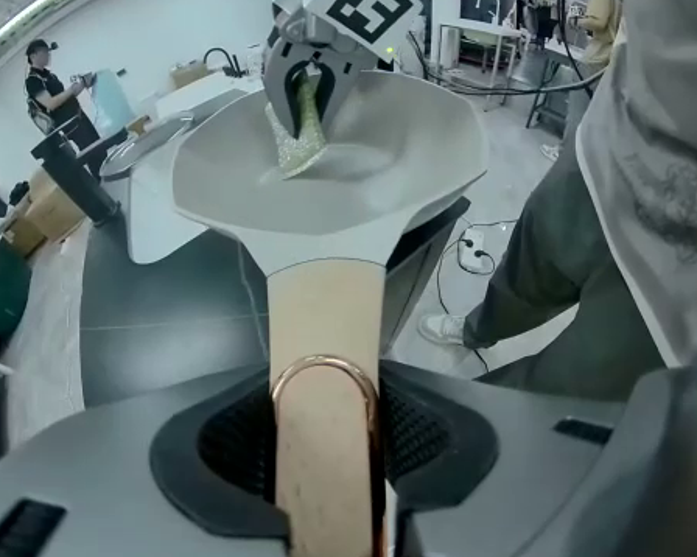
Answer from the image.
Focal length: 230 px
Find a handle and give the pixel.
(325,324)
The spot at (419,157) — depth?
That's 25.2 cm.
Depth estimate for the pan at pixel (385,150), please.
The depth is 29.0 cm.
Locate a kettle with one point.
I can't spot any kettle.
